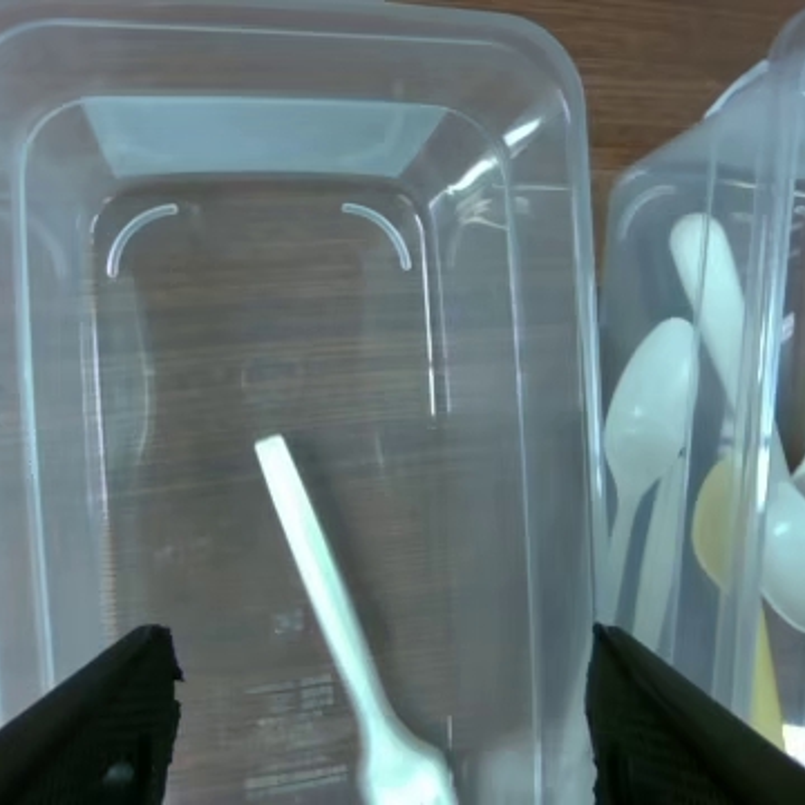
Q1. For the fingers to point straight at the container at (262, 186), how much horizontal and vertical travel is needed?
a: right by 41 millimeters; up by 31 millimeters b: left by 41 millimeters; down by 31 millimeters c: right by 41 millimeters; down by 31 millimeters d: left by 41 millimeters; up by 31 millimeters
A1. d: left by 41 millimeters; up by 31 millimeters

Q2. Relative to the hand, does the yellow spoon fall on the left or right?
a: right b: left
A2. a: right

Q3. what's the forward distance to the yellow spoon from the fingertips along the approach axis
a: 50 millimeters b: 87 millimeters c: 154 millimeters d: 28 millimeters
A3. c: 154 millimeters

